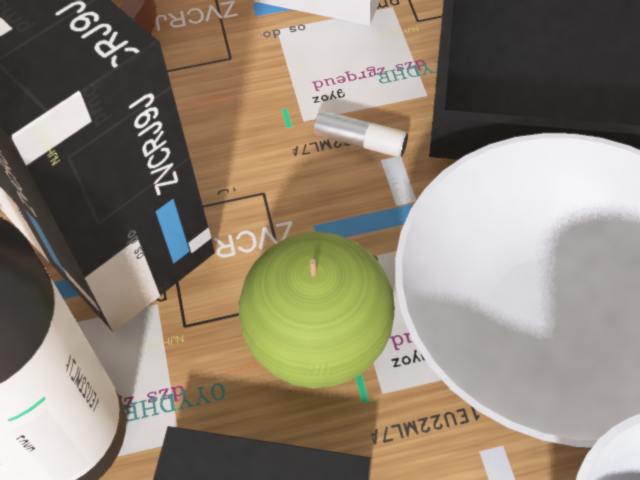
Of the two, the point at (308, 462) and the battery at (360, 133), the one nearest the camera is the point at (308, 462).
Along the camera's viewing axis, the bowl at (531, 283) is 45.0 centimeters out.
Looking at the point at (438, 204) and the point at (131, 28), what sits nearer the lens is the point at (131, 28).
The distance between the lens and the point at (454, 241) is 44.7 centimeters.
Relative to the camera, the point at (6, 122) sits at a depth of 32.2 centimeters.
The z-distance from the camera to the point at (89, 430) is 37.8 centimeters.
